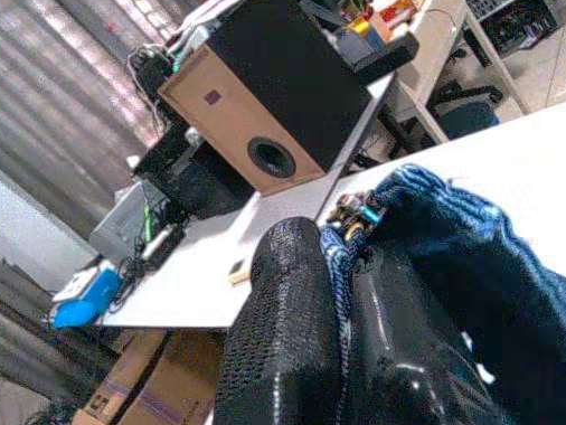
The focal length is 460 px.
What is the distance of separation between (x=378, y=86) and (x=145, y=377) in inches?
37.39

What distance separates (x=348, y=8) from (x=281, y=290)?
1191 mm

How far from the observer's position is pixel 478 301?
0.089m

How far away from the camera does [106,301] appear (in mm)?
1409

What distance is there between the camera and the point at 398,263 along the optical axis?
0.072 m

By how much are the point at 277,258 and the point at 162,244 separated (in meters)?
1.286

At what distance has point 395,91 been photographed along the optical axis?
41.90 inches

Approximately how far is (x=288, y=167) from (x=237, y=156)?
128 mm

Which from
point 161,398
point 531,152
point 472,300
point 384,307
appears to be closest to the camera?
point 384,307

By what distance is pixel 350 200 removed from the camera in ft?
0.278

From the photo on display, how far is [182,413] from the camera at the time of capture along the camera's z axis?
120.9cm

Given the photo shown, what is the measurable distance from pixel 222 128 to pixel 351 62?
398 millimetres

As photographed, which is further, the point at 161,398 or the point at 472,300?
the point at 161,398

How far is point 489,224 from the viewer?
7.8 cm

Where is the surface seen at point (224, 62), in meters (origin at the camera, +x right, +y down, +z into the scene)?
(-0.105, -0.268, 0.805)

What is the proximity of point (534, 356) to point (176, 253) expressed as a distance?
3.993 ft

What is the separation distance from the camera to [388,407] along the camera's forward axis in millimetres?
53

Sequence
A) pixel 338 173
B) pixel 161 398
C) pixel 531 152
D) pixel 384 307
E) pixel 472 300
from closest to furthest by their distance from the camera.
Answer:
1. pixel 384 307
2. pixel 472 300
3. pixel 531 152
4. pixel 338 173
5. pixel 161 398

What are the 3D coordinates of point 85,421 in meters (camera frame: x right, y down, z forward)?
(-0.531, 0.560, 1.237)

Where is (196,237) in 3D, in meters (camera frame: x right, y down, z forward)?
(-0.232, 0.067, 1.219)

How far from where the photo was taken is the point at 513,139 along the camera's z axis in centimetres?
56.4

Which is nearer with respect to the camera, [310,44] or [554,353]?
[554,353]

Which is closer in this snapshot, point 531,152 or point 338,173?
point 531,152
